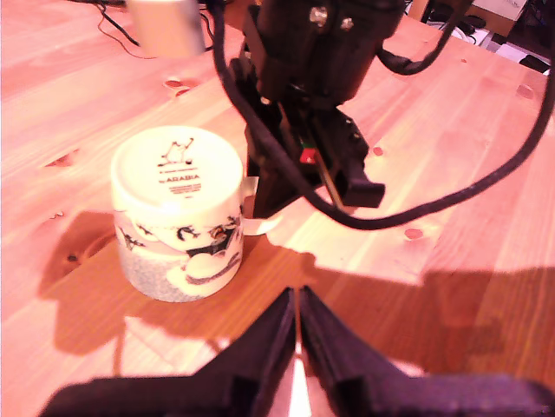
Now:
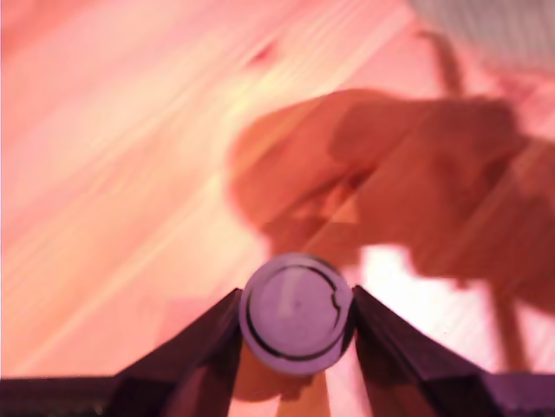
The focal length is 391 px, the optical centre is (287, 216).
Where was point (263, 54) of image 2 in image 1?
[61, 159]
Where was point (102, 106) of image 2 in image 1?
out of view
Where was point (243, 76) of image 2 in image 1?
[43, 172]
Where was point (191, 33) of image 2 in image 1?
[10, 145]
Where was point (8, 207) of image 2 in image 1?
out of view
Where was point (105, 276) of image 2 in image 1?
out of view
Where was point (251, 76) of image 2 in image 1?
[50, 172]
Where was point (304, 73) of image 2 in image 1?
[92, 170]
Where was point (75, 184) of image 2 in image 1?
out of view
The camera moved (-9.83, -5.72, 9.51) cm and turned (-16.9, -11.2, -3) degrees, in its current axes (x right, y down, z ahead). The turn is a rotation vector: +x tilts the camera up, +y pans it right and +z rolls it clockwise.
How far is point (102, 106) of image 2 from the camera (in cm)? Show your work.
Same point in image 1: out of view, so can't triangulate
Depth by eye ≈ 20.4 cm
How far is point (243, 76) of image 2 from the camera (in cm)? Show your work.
Same point in image 1: (43, 172)
Lens distortion: small
Corrected for the turn = (43, 172) rotated by (16.9, 11.2, 3) degrees = (130, 47)
Parallax in x = 130 - 243 = -113 px
Pixels from centre = 130 - 287 = -157 px
Depth = (focal length * move right - pixels from centre * move ahead) / parallax = (391 * (-9.83) - (-157) * 9.51) / (-113) = (-3843.53 - (-1493.07)) / (-113) = -2350.46 / (-113) = 20.8 cm
